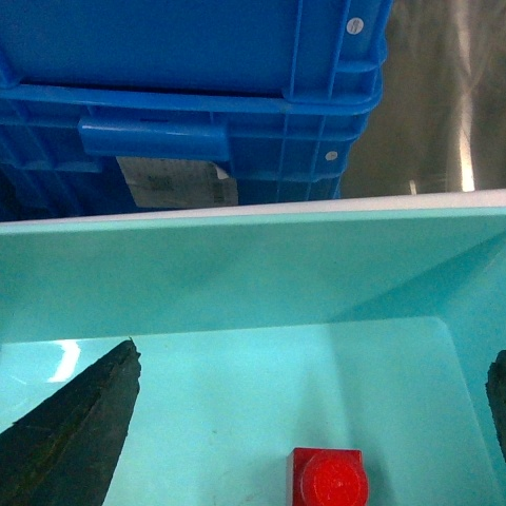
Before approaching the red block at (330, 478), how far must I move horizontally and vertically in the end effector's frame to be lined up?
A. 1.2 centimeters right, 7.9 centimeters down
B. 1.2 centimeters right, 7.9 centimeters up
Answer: A. 1.2 centimeters right, 7.9 centimeters down
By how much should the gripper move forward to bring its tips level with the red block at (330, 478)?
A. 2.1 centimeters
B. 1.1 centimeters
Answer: A. 2.1 centimeters
